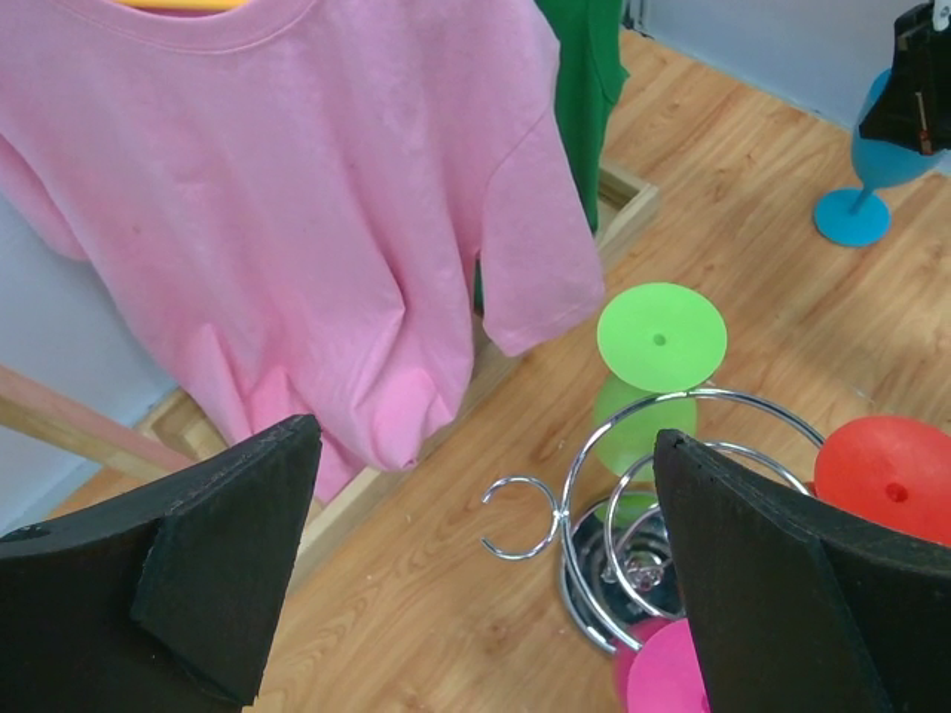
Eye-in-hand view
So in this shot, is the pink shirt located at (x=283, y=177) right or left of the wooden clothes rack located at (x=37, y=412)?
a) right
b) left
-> a
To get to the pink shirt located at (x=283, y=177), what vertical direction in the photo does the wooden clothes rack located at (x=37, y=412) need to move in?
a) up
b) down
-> a
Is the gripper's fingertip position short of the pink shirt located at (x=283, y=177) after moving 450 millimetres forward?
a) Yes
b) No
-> b
